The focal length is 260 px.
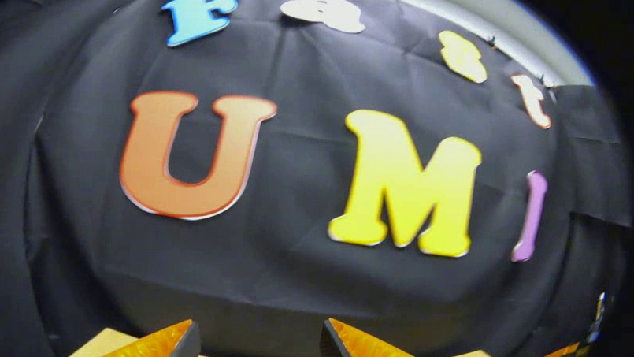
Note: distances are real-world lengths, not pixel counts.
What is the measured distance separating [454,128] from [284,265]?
536 mm

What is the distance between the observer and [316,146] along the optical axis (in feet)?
1.574

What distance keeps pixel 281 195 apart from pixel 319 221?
0.282ft

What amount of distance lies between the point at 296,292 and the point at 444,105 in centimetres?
60.1

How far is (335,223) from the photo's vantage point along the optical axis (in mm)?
449

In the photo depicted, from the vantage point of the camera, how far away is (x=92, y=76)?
0.399 meters

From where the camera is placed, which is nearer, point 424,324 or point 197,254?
point 197,254

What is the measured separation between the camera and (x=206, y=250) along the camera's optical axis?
15.61 inches

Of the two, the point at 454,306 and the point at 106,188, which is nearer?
the point at 106,188

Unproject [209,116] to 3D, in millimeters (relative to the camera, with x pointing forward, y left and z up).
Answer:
(460, 206, 150)

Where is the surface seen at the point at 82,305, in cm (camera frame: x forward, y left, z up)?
(32.3, 54.8, -31.7)

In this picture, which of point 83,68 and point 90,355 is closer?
point 90,355

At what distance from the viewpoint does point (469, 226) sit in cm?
50.6

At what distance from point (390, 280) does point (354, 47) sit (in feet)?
2.003

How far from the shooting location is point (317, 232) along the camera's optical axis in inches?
17.31

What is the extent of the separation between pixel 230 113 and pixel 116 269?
1.406 feet

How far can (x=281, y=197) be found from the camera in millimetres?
444

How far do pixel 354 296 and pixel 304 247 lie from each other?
0.149 m

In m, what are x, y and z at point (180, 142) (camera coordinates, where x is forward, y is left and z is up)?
(0.437, 0.258, 0.091)

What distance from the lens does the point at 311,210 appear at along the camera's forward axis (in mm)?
447

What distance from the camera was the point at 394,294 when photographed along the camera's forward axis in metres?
0.442
